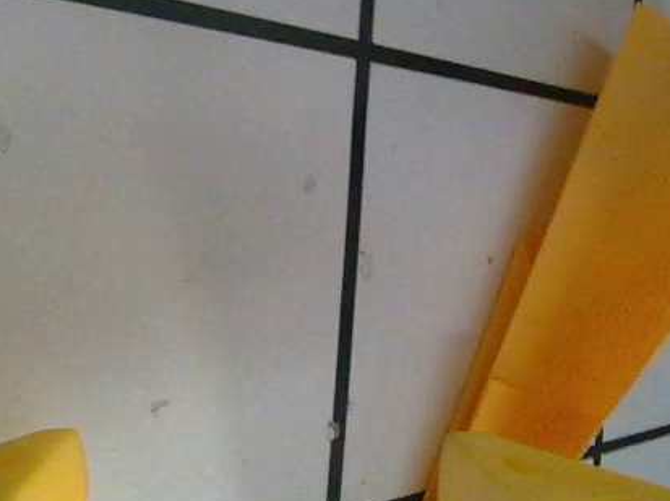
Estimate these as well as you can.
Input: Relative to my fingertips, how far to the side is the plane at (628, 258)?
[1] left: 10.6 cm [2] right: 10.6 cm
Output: 2
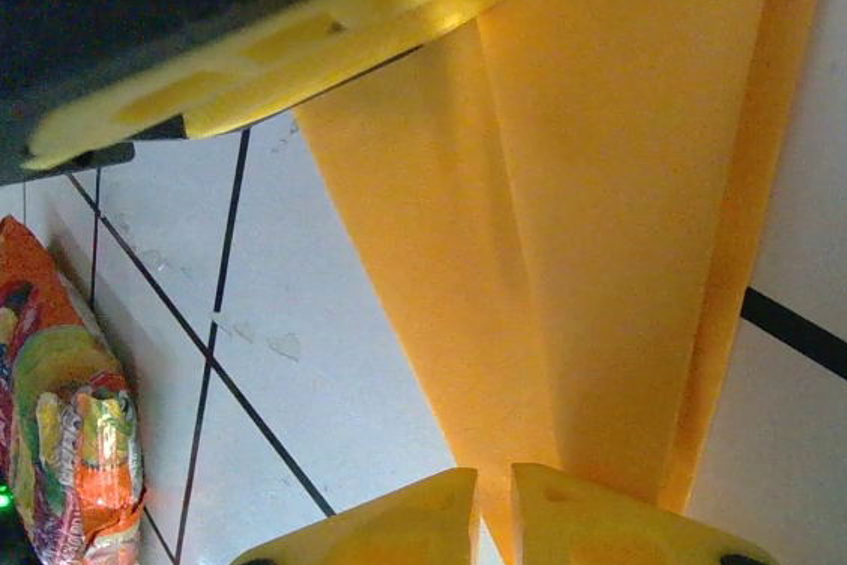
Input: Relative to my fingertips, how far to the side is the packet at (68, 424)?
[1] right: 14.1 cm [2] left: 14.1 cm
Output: 2
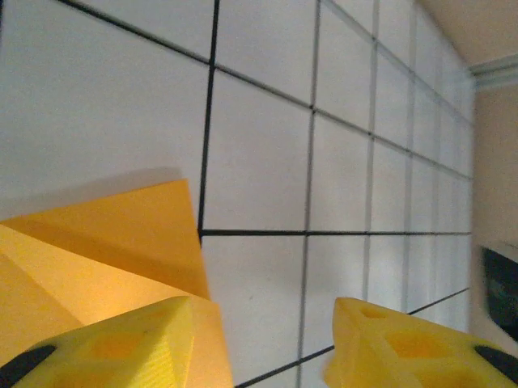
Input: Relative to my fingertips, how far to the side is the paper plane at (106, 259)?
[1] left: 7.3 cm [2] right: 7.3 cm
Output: 1
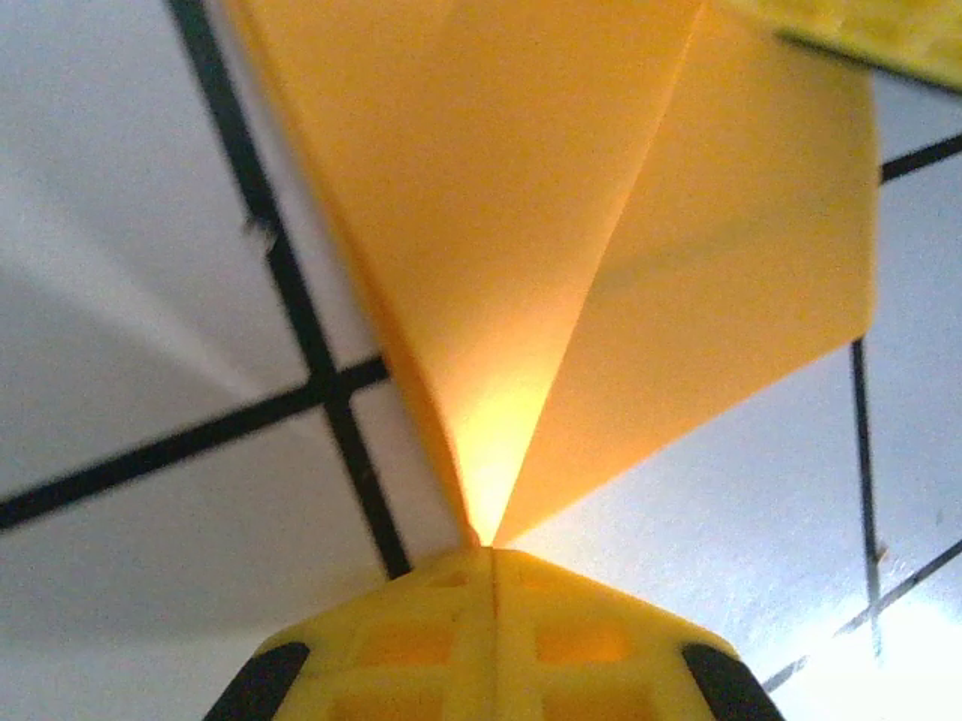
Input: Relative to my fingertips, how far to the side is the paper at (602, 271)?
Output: right: 1.7 cm
